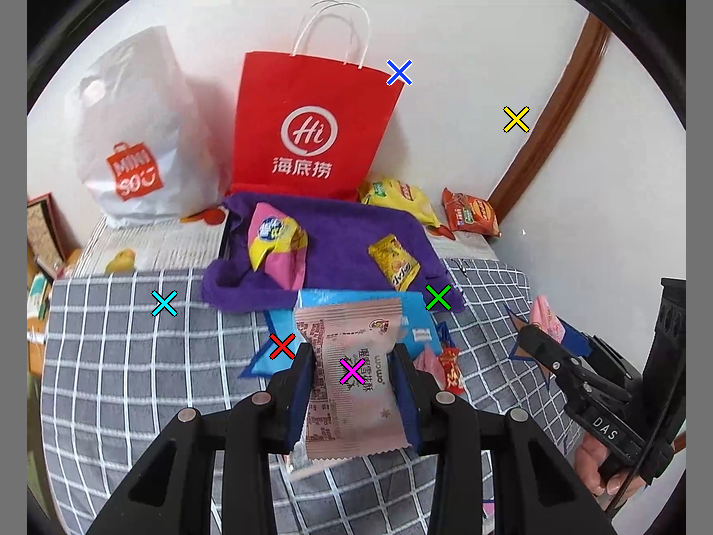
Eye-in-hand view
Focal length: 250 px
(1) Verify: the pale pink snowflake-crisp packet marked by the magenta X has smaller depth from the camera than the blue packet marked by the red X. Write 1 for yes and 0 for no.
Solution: 1
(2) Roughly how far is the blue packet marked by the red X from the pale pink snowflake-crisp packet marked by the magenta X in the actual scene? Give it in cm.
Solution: Roughly 19 cm.
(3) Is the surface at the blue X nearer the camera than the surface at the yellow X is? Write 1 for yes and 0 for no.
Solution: 1
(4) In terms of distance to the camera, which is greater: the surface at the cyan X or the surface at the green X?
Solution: The surface at the green X.
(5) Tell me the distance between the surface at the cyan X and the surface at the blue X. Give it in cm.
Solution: Roughly 53 cm.
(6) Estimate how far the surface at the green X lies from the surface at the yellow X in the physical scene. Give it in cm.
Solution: Roughly 53 cm.
